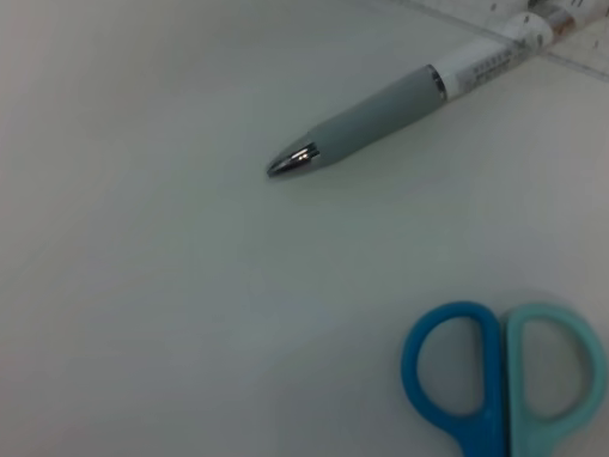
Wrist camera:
Kindly provide the distance between the spot at pixel (540, 257) and the pen at (406, 110).
5.6 centimeters

Need depth of the pen at (406, 110) from the camera.
20.6 centimeters

Estimate the distance that separates the spot at pixel (395, 169) and the spot at pixel (253, 126).
4.5 centimeters

How far is the spot at pixel (418, 385) from where the picture was taken?
19.7 centimeters

What's the camera's distance to the spot at pixel (578, 315)?
19.6 centimeters

What's the range from the camera to the spot at pixel (395, 169)?
21.0 centimeters

In this photo, does the spot at pixel (540, 257) lie less than 8 centimeters from the point the shot was taken from? Write 1 for yes and 0 for no.
0

